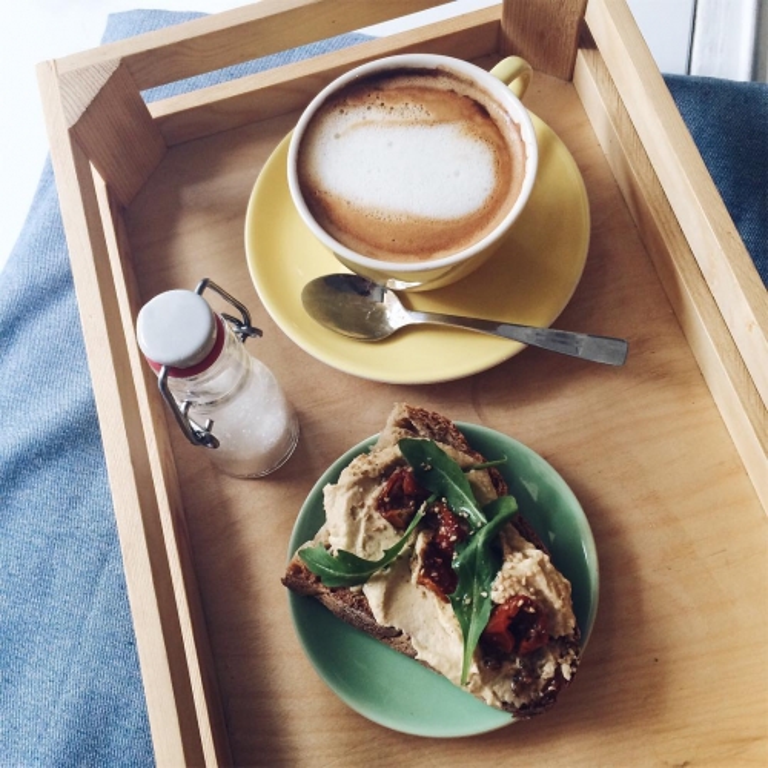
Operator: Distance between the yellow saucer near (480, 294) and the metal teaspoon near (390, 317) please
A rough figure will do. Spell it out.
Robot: Four centimetres
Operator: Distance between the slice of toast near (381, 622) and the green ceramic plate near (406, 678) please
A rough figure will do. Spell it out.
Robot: Three centimetres
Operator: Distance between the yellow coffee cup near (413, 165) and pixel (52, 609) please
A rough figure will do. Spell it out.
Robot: Twenty-eight centimetres
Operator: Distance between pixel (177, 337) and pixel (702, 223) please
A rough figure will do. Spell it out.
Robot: Twenty-two centimetres
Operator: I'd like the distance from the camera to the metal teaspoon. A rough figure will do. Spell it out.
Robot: Fifty-nine centimetres
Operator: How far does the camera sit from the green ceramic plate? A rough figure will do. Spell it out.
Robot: Fifty-four centimetres
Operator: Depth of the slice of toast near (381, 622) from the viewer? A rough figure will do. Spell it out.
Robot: Fifty-three centimetres
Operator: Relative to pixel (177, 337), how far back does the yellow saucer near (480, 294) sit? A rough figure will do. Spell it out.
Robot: Eight centimetres
